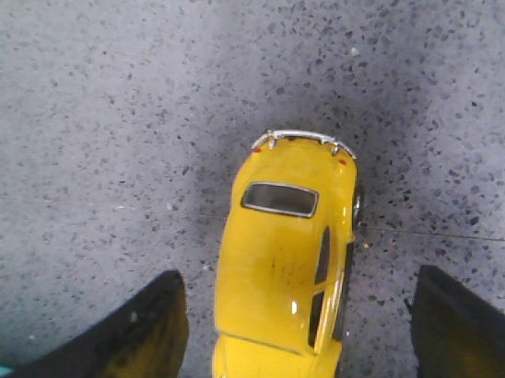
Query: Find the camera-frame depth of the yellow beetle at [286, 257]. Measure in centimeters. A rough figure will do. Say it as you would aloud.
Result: Fourteen centimetres.
